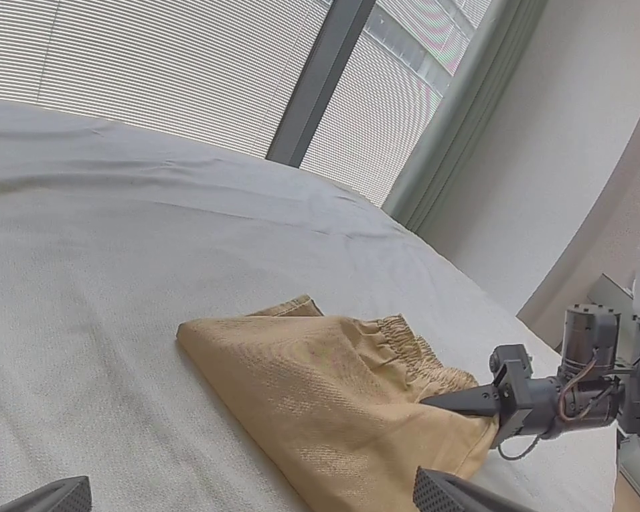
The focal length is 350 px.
In this picture, how far from the camera is the spot at column 326, row 298, in m? A rough figure will do. Format: JSON

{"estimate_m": 0.5}

In this picture, how far from the camera is the spot at column 306, row 48, in m? A rough figure will do. Format: JSON

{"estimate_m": 1.4}

In this picture, how far from the camera is the spot at column 396, row 240, in m? A rough figure will do. Format: JSON

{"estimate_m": 1.1}

In this picture, how far from the camera is the spot at column 316, row 1, in m? A rough figure will do. Format: JSON

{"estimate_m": 1.3}

In this picture, how far from the camera is the spot at column 299, row 364, in m? A rough figure will do. Format: JSON

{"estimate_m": 0.3}

